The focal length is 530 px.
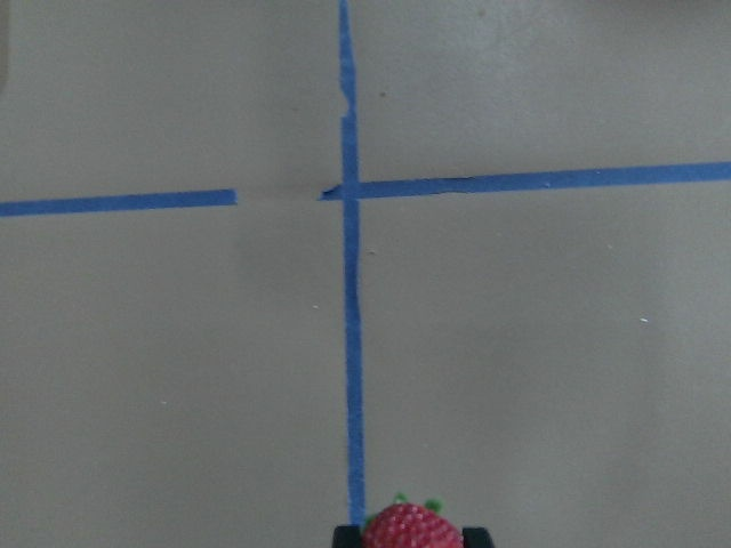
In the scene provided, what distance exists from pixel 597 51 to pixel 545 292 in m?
0.139

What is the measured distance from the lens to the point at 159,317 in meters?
0.328

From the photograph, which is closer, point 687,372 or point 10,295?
point 687,372

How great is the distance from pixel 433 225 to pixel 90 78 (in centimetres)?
24.3

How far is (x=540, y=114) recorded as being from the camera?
0.984 ft

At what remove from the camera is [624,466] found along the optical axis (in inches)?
11.14

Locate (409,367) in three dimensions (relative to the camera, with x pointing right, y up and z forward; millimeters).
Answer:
(24, -54, 303)

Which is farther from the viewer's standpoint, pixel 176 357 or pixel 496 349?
pixel 176 357

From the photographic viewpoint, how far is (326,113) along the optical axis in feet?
1.045

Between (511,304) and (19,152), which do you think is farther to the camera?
(19,152)

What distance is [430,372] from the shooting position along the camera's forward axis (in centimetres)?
30.1

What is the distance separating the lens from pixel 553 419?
290 mm

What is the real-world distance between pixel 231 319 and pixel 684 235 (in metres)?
0.261

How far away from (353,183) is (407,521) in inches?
8.21

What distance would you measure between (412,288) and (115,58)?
243mm

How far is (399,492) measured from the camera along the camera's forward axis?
298 millimetres

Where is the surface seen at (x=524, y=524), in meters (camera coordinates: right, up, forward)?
(0.086, -0.138, 0.289)

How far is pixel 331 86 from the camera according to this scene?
31.9cm

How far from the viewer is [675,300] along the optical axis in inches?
11.18

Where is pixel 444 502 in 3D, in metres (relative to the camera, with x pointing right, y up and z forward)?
(0.044, -0.129, 0.296)

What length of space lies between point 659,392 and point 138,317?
1.001 ft

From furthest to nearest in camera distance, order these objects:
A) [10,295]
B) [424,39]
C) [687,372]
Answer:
[10,295] → [424,39] → [687,372]

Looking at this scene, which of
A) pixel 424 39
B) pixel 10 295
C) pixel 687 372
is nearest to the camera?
pixel 687 372
